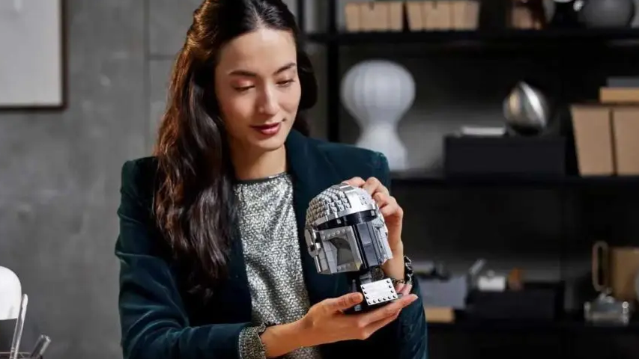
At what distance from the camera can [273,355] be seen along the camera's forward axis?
1.72 metres

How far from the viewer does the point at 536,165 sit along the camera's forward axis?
312cm

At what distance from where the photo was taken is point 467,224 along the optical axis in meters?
3.48

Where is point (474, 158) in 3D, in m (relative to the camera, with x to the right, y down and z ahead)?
(0.43, -0.06, 3.15)

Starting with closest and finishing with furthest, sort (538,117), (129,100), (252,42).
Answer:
(252,42) → (538,117) → (129,100)

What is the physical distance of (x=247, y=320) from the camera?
77.0 inches

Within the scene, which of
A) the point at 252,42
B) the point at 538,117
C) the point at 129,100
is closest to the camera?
the point at 252,42

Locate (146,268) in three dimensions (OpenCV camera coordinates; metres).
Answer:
(-0.28, 0.15, 1.88)

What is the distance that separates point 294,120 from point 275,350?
1.63 ft

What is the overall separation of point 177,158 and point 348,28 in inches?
53.0

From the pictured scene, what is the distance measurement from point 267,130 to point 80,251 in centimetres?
204

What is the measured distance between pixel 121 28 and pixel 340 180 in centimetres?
188

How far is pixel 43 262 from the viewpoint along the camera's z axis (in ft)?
12.5

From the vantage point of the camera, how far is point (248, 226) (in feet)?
6.54

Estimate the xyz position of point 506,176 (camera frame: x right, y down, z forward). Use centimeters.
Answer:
(51, -1, 313)

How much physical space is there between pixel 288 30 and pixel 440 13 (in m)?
1.32

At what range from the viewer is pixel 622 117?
3079 mm

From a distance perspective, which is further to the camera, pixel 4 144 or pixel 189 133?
pixel 4 144

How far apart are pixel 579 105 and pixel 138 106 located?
1.42 meters

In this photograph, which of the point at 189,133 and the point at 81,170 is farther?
the point at 81,170

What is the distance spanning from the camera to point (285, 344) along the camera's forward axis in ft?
5.57

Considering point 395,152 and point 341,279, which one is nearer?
point 341,279

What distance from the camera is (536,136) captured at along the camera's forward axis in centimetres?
314
